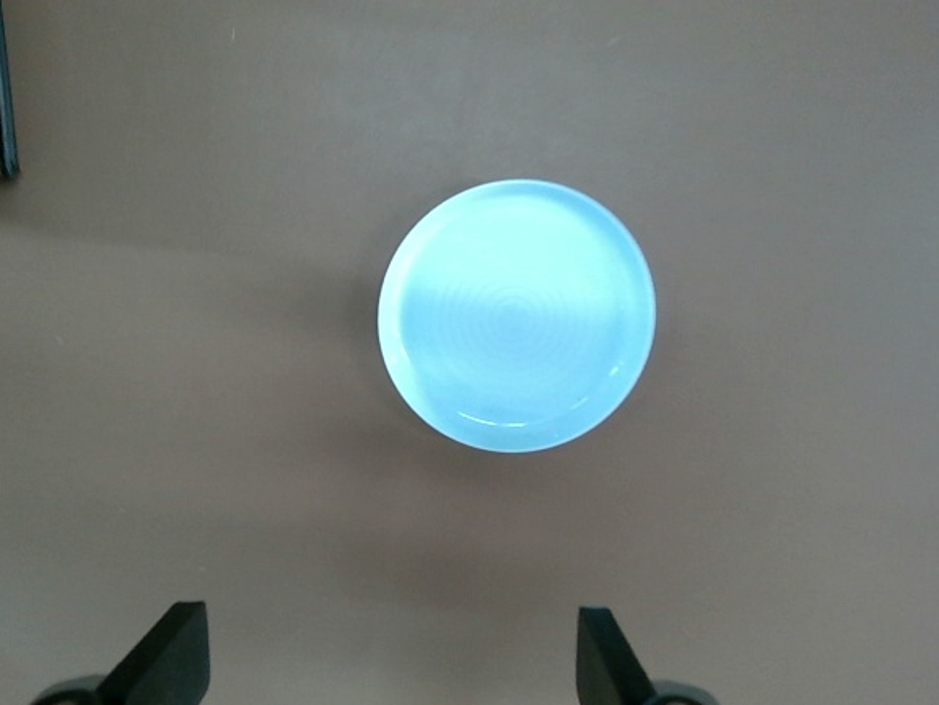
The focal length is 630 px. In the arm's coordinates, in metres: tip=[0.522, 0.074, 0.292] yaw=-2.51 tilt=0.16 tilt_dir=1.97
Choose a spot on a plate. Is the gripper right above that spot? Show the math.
Plate: pixel (518, 305)
Spot straight below the gripper: (435, 366)
Error right in the picture ≈ 0.058 m
Error up in the picture ≈ 0.043 m
Picture right, in the arm's axes = (cos(yaw), sin(yaw)) = (cos(-2.51), sin(-2.51)) = (-0.807, -0.590)
Picture up, in the arm's axes = (-sin(yaw), cos(yaw)) = (0.590, -0.807)
Move = error right × picture right + error up × picture up = 0.058 × (-0.807, -0.590) + 0.043 × (0.590, -0.807) = (-0.021, -0.069) m
Target = tip + move = (0.522, 0.074) + (-0.021, -0.069) = (0.501, 0.005) m
Distance to move = √((-0.021)² + (-0.069)²) = 0.072 m
Lined up (within 0.02 m)? 0.072 ≥ 0.02, so no
